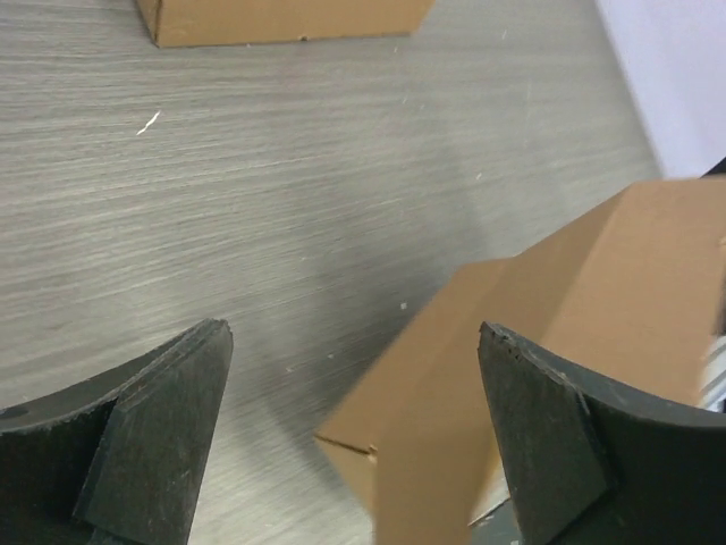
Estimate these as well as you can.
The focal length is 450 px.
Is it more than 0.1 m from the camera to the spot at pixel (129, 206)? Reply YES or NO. YES
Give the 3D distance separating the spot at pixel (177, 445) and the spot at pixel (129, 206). 0.240 m
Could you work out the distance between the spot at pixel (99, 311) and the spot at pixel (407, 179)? 0.274 m
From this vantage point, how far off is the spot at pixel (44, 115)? 0.285 m
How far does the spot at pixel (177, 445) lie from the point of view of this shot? 0.105 m
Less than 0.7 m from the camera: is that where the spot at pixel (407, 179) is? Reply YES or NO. YES
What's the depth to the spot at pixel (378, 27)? 0.423 m
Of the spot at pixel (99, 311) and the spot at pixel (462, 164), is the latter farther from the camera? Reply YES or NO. YES
